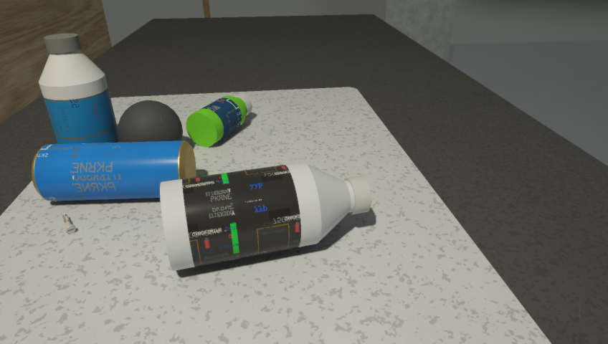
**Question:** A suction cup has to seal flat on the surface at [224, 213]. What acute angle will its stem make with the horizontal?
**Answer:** about 39 degrees

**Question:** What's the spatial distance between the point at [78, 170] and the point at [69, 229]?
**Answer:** about 5.2 centimetres

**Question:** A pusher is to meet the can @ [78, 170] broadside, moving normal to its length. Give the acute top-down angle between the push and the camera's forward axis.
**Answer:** about 3 degrees

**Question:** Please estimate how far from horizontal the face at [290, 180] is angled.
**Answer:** about 21 degrees

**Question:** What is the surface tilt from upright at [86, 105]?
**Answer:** about 0 degrees

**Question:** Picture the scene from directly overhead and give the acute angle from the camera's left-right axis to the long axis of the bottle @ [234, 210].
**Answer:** about 16 degrees

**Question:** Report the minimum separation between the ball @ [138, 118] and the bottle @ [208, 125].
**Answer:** about 1.4 centimetres

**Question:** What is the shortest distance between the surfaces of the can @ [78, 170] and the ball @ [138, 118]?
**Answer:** about 1.8 centimetres

